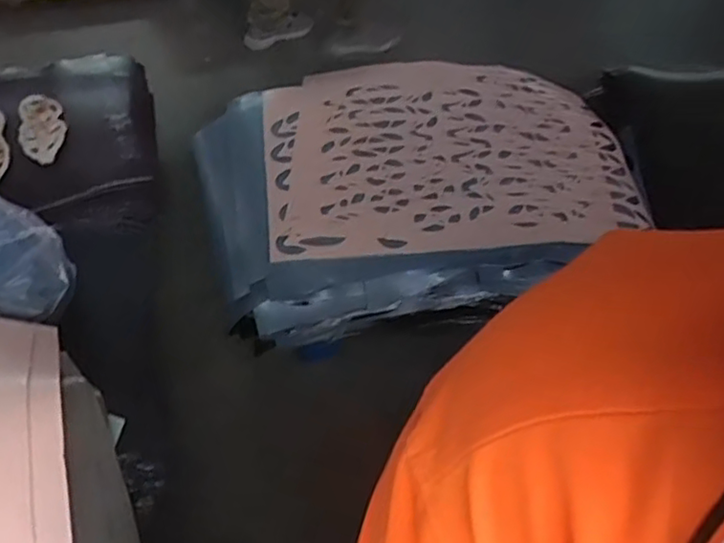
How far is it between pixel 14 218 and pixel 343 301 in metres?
0.64

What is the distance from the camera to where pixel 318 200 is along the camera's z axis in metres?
1.42

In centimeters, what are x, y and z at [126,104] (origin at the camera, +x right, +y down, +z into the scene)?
(-60.5, -42.9, 167.8)

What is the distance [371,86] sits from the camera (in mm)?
1507

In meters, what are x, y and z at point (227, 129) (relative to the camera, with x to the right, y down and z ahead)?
(-0.326, -0.344, 1.579)

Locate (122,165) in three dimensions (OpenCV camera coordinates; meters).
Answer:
(-0.621, -0.274, 1.694)

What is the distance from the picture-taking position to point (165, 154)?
1637 millimetres

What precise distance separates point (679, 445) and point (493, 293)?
1235 mm

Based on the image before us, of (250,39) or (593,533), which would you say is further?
(250,39)

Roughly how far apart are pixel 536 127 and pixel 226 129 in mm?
726

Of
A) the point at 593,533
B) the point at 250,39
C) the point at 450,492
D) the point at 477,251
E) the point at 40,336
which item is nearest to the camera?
the point at 593,533

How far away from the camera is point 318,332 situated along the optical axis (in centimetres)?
141.3

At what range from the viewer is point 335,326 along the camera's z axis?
1404 millimetres

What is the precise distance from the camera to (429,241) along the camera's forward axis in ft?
4.46

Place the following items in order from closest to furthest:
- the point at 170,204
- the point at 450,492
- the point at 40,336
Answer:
1. the point at 450,492
2. the point at 40,336
3. the point at 170,204

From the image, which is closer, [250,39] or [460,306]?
[460,306]

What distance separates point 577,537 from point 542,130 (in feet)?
4.42

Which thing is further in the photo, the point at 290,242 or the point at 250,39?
the point at 250,39

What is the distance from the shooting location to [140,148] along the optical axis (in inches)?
65.85

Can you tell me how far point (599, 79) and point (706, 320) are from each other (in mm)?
1482

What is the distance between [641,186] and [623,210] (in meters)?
0.08

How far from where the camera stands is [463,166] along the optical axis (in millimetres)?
1436

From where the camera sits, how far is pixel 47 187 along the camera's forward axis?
158.2 cm
